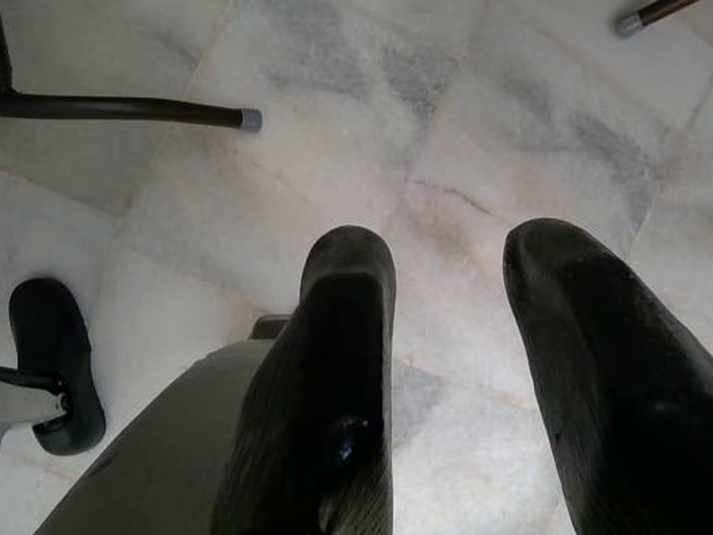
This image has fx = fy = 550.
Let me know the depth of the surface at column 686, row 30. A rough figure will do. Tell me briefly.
Approximately 65 cm.
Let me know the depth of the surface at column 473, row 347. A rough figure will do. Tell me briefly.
Approximately 63 cm.
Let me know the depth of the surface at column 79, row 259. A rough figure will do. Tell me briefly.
Approximately 61 cm.
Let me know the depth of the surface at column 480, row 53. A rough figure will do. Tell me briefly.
Approximately 63 cm.
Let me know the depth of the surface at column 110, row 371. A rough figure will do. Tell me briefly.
Approximately 61 cm.
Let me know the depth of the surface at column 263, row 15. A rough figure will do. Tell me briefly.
Approximately 63 cm.
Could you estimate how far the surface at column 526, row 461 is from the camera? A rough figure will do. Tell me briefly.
Depth: 63 cm.
